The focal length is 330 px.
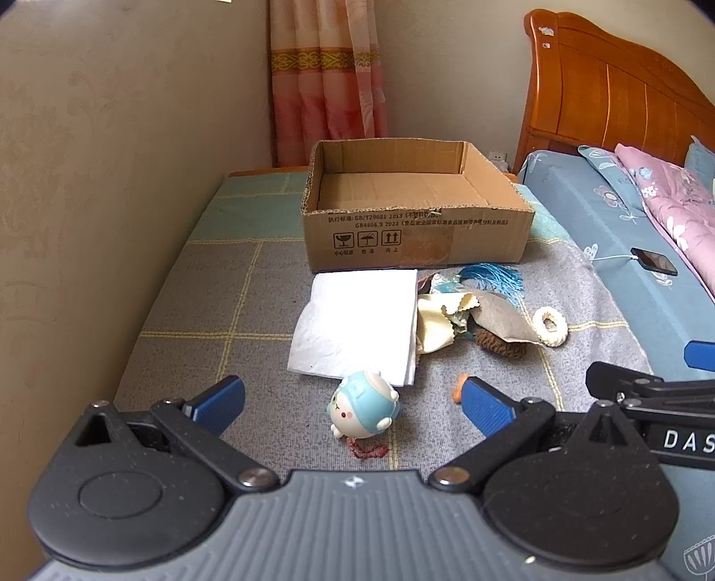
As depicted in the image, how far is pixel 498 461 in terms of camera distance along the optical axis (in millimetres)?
64

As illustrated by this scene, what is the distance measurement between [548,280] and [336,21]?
0.833 m

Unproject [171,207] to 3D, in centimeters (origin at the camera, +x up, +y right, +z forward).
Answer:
(12.7, -24.9, 39.5)

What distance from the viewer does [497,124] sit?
3.912 ft

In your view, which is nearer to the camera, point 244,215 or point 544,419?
point 544,419

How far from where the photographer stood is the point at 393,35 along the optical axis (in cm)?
96.0

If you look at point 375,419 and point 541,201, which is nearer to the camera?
point 375,419

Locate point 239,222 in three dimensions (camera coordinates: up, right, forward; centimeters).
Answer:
(11.1, -16.3, 44.8)

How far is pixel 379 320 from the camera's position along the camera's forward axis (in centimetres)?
27.9

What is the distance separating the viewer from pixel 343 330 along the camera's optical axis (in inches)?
10.97

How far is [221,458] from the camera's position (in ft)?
0.217

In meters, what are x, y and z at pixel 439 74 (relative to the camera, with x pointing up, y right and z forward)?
(0.891, 0.341, 1.062)

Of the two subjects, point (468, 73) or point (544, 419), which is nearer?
point (544, 419)

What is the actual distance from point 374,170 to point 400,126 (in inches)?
34.14

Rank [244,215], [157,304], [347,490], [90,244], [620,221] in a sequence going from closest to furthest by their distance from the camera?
[347,490], [90,244], [157,304], [244,215], [620,221]

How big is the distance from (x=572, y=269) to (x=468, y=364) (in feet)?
0.732

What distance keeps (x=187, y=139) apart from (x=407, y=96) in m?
1.031

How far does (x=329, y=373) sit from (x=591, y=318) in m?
0.295

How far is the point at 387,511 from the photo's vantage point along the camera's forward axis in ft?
0.167

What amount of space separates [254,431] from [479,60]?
1.427 metres

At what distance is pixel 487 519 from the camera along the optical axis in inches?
1.85

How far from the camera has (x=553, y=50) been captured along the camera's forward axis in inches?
32.19

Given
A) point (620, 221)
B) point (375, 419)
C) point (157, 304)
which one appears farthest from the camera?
point (620, 221)
